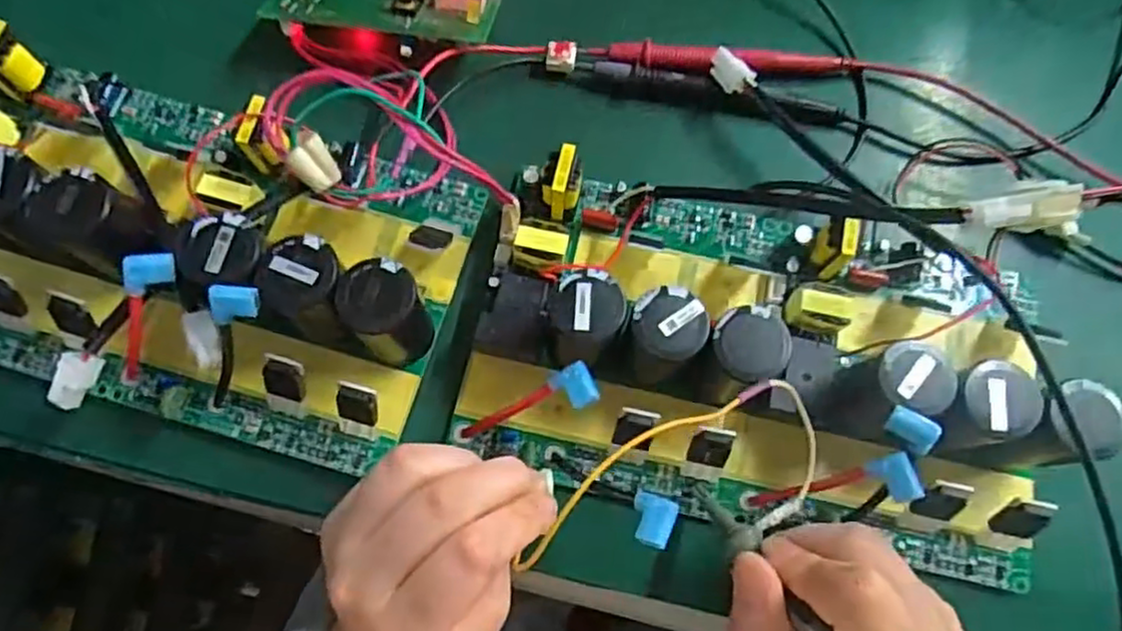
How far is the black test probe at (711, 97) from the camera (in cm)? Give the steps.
Edges: (575, 73), (850, 119)
Physical size ≈ 13.4 cm
Size in the image = sqrt((850 - 575)^2 + (119 - 73)^2) = 279 px
Focal length ≈ 700 px
Distance from the camera = focal length * physical size / size in the image = 700 * 13.4 / 279 = 33.6 cm
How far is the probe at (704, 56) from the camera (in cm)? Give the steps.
Edges: (587, 51), (849, 70)
Physical size ≈ 12.9 cm
Size in the image = sqrt((849 - 587)^2 + (70 - 51)^2) = 263 px
Distance from the camera = focal length * physical size / size in the image = 700 * 12.9 / 263 = 34.3 cm
